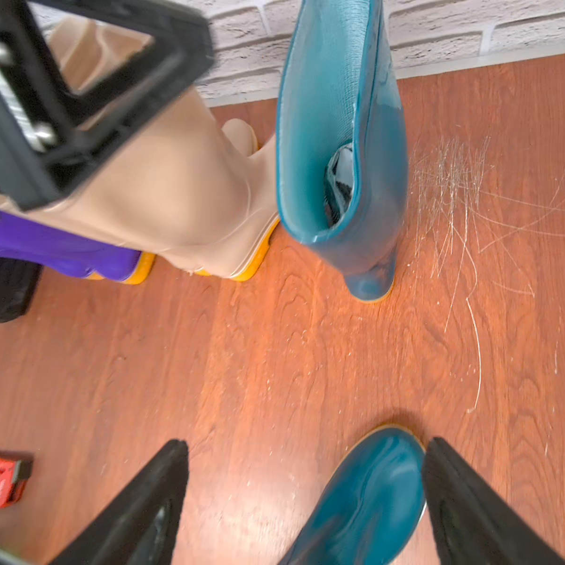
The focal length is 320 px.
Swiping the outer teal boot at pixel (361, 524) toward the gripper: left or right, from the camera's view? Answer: Left.
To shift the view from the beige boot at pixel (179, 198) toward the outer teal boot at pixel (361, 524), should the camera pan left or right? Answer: Right.
